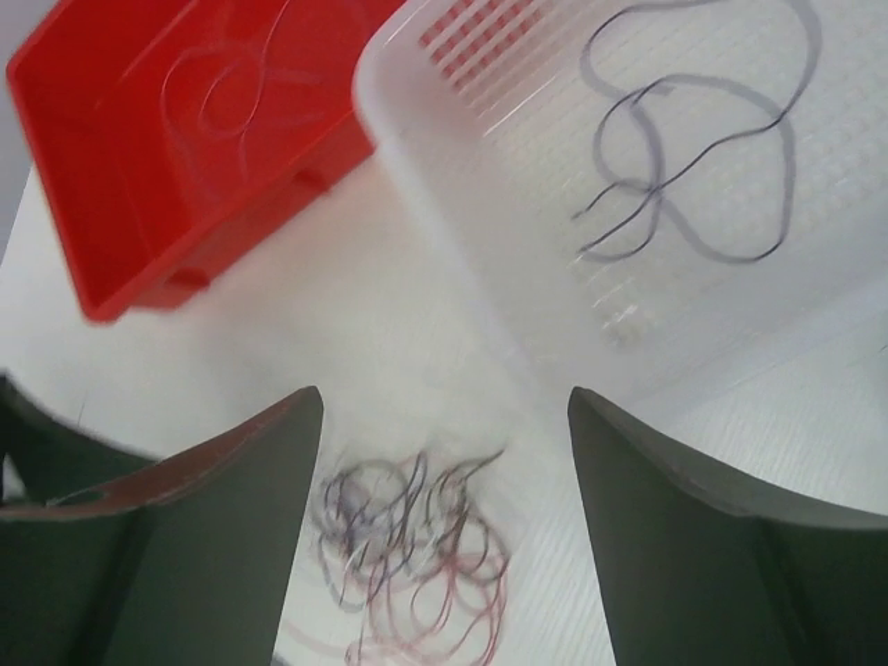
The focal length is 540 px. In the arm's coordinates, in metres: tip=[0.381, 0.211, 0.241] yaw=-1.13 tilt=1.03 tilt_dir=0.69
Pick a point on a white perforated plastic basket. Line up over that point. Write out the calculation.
White perforated plastic basket: pixel (479, 107)
Going straight down, the gripper lands at: (577, 394)
Error right in the image ≈ -0.058 m
Error up in the image ≈ 0.201 m
Image right, in the arm's axes = (cos(yaw), sin(yaw)) = (cos(-1.13), sin(-1.13)) = (0.427, -0.904)
Image up, in the arm's axes = (-sin(yaw), cos(yaw)) = (0.904, 0.427)
Move = error right · image right + error up · image up = -0.058 · (0.427, -0.904) + 0.201 · (0.904, 0.427) = (0.157, 0.138) m
Goal = tip + move = (0.381, 0.211) + (0.157, 0.138) = (0.538, 0.349) m
Length of the move = √(0.157² + 0.138²) = 0.209 m
Lined up to begin with (within 0.02 m)? 0.209 ≥ 0.02, so no
